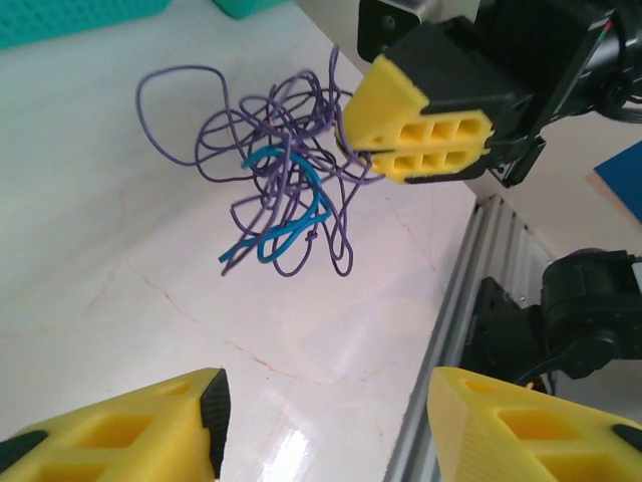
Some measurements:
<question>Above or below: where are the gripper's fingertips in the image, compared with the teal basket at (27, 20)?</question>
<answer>Below</answer>
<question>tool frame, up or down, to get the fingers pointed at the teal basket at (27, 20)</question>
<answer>Up</answer>
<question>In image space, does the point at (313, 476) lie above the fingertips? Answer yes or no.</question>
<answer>No</answer>
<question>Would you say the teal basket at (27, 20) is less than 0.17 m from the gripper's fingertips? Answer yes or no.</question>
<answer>No</answer>
